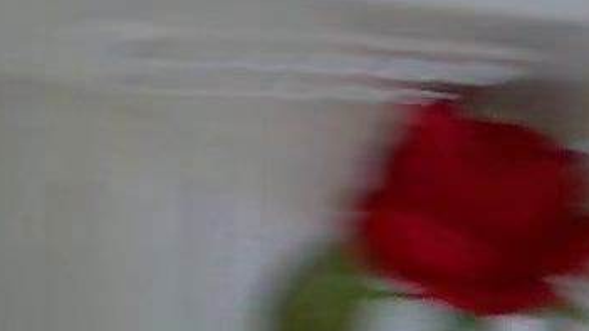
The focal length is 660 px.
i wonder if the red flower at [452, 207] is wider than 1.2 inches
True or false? True.
